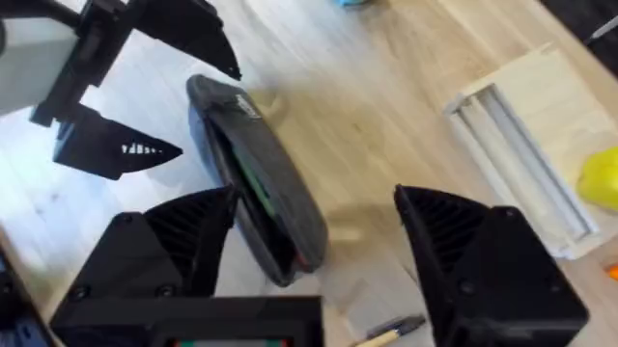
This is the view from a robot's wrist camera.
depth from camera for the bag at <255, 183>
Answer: I'd estimate 32.2 cm.
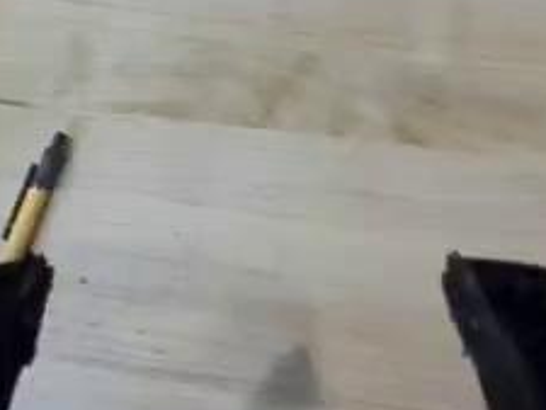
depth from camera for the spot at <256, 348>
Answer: I'd estimate 44.3 cm.
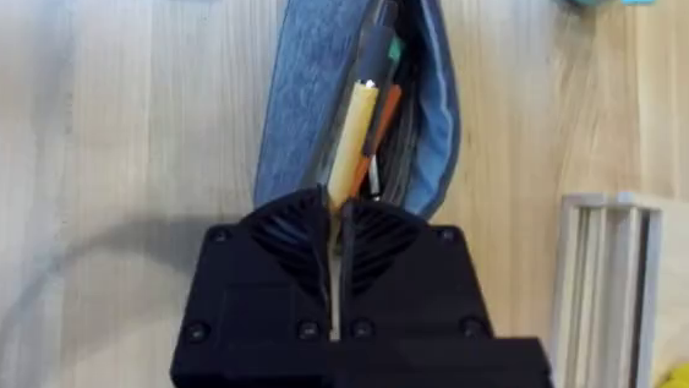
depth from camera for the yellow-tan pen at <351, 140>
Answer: I'd estimate 19.8 cm.
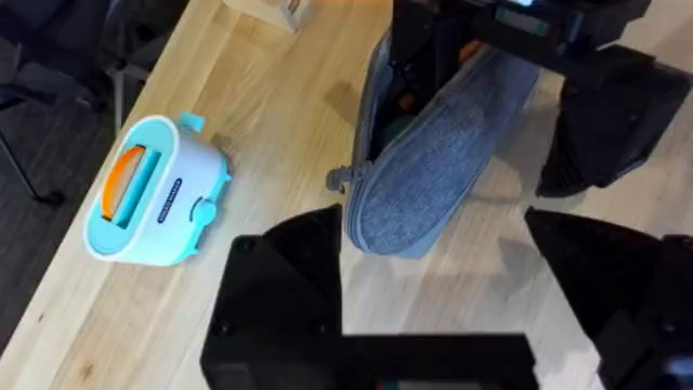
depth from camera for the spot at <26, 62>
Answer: I'd estimate 106.5 cm.
